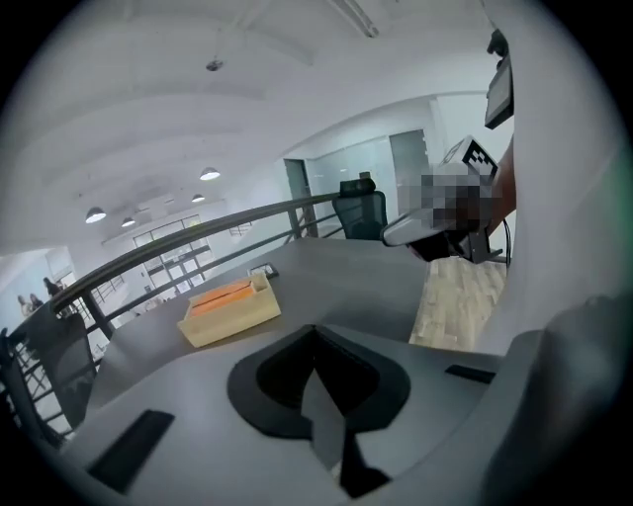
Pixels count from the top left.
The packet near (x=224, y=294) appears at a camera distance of 0.31m.
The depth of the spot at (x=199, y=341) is 0.25m.
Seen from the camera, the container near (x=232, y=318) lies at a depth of 0.29m.
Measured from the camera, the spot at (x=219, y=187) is 3.89m away.
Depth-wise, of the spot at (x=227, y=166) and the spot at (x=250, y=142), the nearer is the spot at (x=250, y=142).
